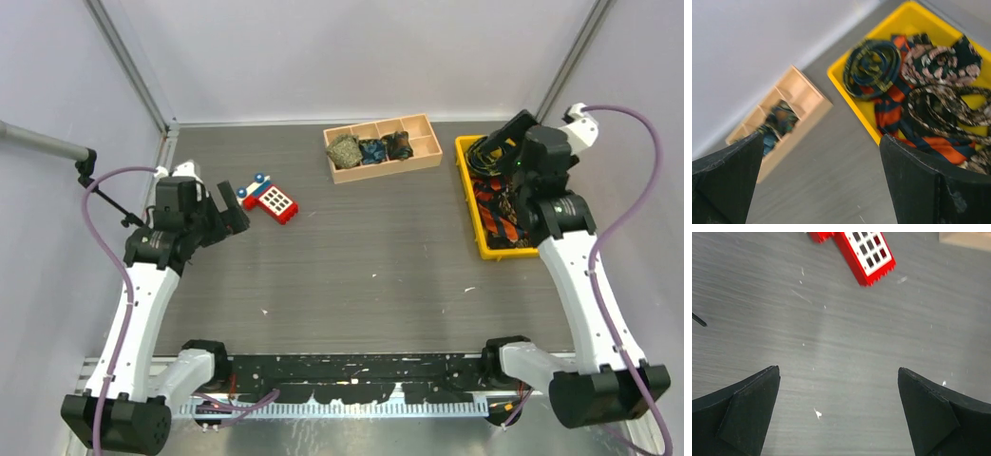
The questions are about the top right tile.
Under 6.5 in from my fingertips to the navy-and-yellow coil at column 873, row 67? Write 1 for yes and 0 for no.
0
